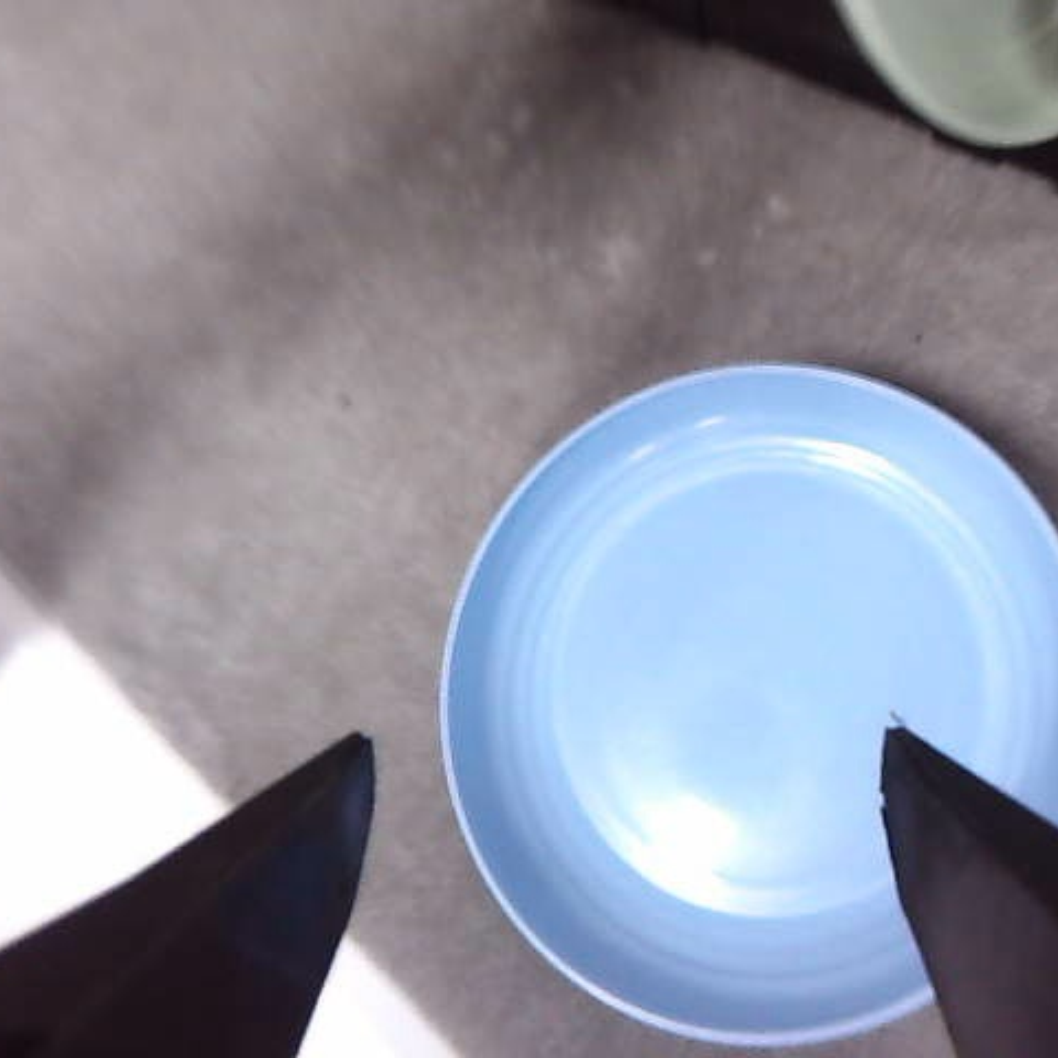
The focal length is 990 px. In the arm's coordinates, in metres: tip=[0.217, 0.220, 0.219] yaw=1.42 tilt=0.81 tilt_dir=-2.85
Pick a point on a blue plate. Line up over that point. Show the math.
Blue plate: at (772, 695)
Where the gripper would land: (895, 837)
Error right in the picture ≈ -0.032 m
Error up in the picture ≈ 0.042 m
Picture right, in the arm's axes = (cos(yaw), sin(yaw)) = (cos(1.42), sin(1.42)) = (0.150, 0.989)
Picture up, in the arm's axes = (-sin(yaw), cos(yaw)) = (-0.989, 0.150)
Move = error right * picture right + error up * picture up = -0.032 * (0.150, 0.989) + 0.042 * (-0.989, 0.150) = (-0.046, -0.025) m
Target = tip + move = (0.217, 0.220) + (-0.046, -0.025) = (0.171, 0.195) m
Length of the move = sqrt((-0.046)^2 + (-0.025)^2) = 0.052 m
Lined up before the move (within 0.02 m)? 0.052 >= 0.02, so no
